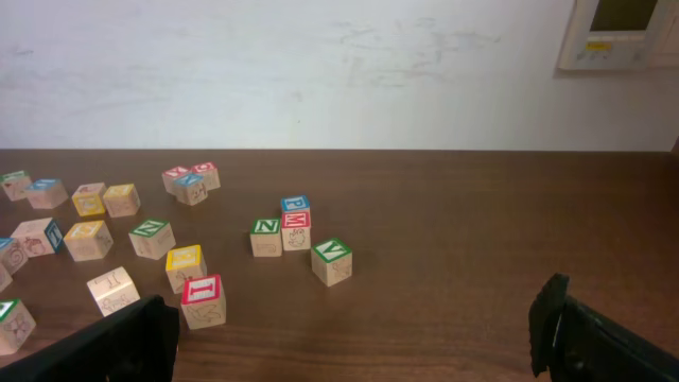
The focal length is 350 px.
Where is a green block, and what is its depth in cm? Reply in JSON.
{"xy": [267, 226], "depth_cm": 37.2}
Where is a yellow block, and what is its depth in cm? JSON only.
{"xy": [183, 256], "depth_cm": 33.1}
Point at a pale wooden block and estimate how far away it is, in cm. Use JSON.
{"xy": [114, 292], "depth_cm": 29.4}
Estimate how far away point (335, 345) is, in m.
0.28
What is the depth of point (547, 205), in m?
0.47
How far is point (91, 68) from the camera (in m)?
0.57
